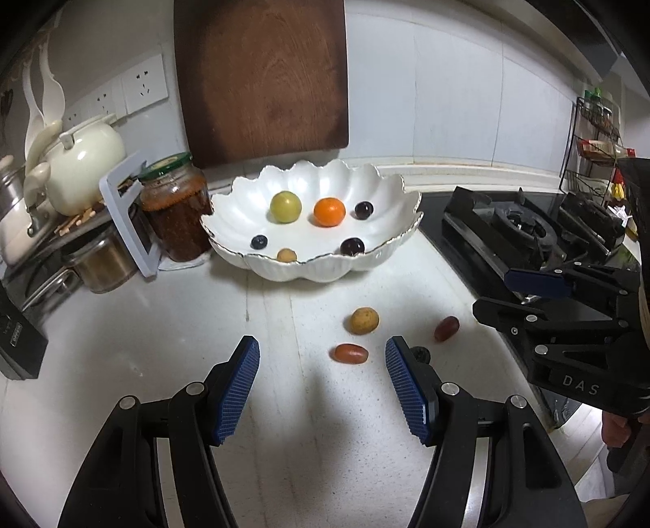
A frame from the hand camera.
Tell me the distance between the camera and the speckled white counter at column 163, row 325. 9.8 inches
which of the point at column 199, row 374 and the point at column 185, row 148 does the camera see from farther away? the point at column 185, row 148
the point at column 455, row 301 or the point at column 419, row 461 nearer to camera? the point at column 419, row 461
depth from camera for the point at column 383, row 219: 13.8 inches
